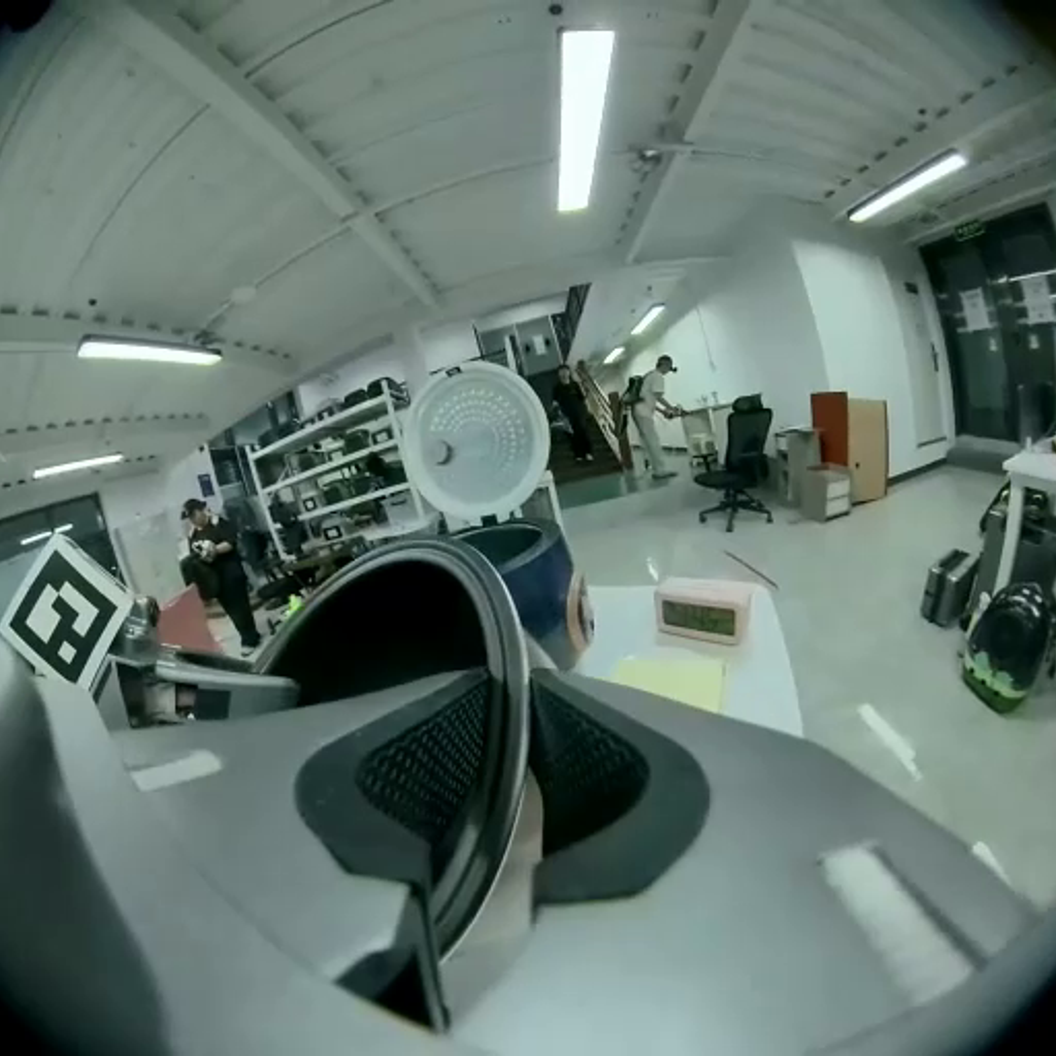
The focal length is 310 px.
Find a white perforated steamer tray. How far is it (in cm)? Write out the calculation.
Pixel: (475, 430)
Endpoints: (477, 364), (477, 518)
Apparent span = 518 - 364 = 154 px
Real span ≈ 26.3 cm
Distance from the camera = focal length * real span / apparent span = 310 * 26.3 / 154 = 52.9 cm
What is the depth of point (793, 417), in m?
2.403
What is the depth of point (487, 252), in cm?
232.3
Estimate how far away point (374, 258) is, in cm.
195.2
